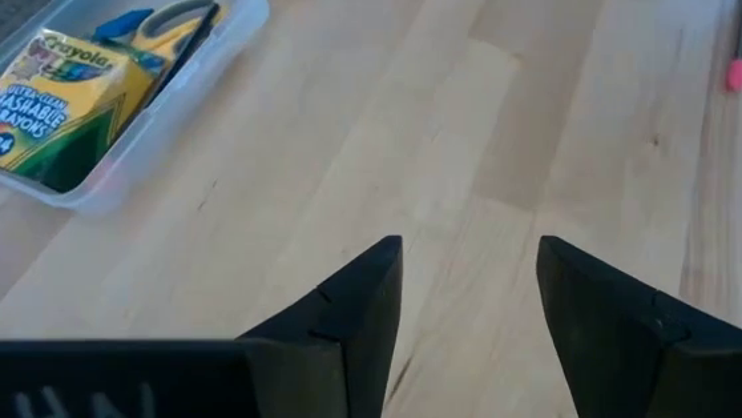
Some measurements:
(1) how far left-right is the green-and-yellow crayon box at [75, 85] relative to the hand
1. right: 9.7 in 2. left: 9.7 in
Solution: 2.
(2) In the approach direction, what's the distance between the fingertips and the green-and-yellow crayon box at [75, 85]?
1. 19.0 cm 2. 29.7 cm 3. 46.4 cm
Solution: 1.
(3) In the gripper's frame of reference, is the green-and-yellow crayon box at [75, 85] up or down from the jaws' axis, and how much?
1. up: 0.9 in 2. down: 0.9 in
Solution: 1.
